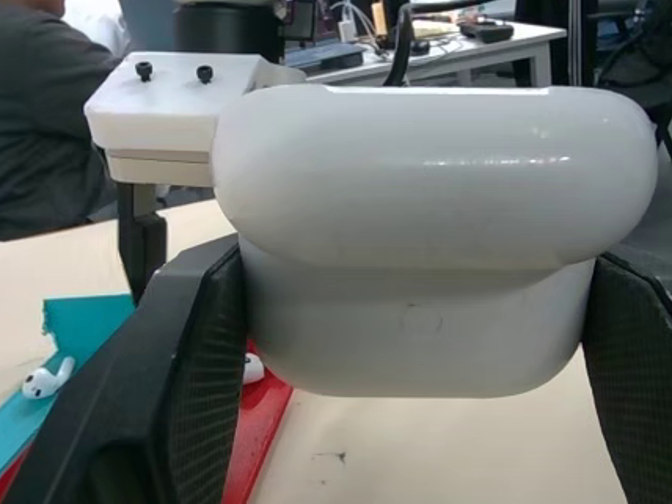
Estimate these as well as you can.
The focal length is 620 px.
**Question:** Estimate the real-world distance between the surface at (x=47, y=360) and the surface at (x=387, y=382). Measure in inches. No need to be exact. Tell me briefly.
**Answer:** Straight-line distance, the surface at (x=47, y=360) to the surface at (x=387, y=382): 14 inches.

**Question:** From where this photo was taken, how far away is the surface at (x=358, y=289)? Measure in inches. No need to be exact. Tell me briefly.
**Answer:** The camera is separated from the surface at (x=358, y=289) by 3 inches.

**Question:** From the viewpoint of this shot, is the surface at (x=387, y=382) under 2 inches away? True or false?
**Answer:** False.

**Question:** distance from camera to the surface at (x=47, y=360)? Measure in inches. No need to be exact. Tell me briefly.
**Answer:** The depth of the surface at (x=47, y=360) is 15 inches.

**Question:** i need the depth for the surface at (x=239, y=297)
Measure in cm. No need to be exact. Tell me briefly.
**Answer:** From the lens, the surface at (x=239, y=297) is about 9 centimetres away.

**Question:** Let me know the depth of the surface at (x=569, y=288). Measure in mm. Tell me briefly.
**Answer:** Measured from the camera, the surface at (x=569, y=288) is 84 millimetres away.

